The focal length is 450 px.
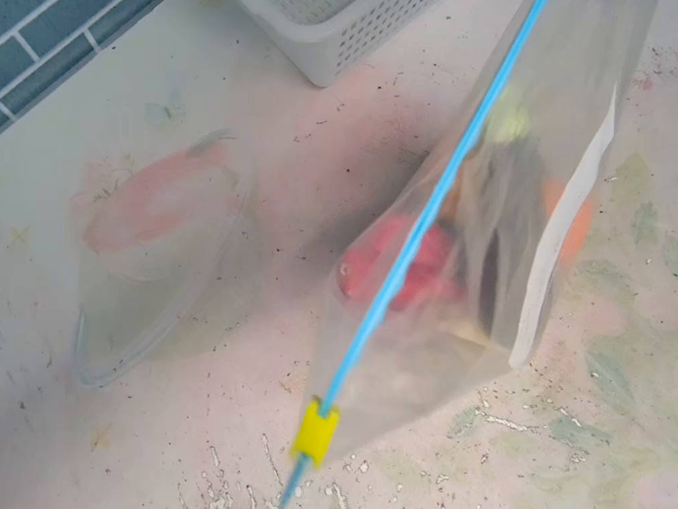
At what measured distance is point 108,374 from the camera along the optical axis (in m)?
0.401

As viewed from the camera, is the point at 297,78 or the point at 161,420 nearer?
the point at 161,420

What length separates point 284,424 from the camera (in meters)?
0.377

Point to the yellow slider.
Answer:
(316, 432)

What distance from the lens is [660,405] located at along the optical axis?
1.206 ft

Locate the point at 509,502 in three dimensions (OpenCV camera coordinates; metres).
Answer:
(0.135, 0.186, 0.346)

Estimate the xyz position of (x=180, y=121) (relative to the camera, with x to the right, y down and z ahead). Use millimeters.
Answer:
(-171, -128, 498)

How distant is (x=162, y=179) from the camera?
47.3cm

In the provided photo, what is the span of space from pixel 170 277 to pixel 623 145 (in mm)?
446

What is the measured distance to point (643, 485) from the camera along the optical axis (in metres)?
0.347

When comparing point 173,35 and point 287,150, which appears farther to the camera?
point 173,35

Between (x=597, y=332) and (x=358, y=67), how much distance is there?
0.337 metres

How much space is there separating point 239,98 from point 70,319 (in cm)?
27.1

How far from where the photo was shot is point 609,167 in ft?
1.471

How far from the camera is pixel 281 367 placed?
395 mm

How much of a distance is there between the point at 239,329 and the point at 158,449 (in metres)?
0.119

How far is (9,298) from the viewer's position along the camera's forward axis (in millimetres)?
436

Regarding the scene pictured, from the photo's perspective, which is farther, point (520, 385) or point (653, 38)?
point (653, 38)
